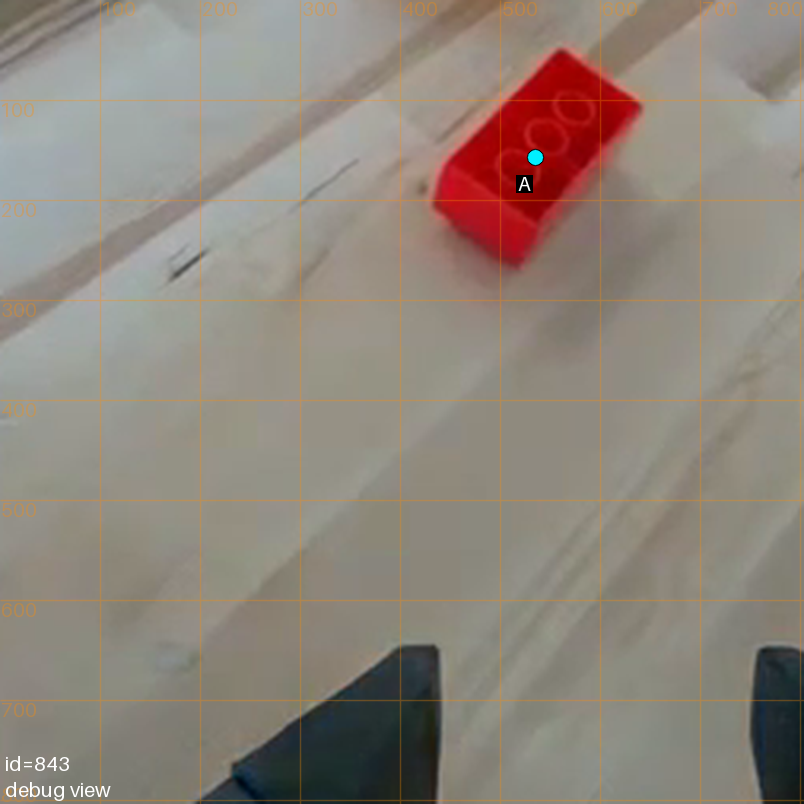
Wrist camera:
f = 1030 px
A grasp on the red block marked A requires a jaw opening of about 32mm.
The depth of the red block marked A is 292mm.
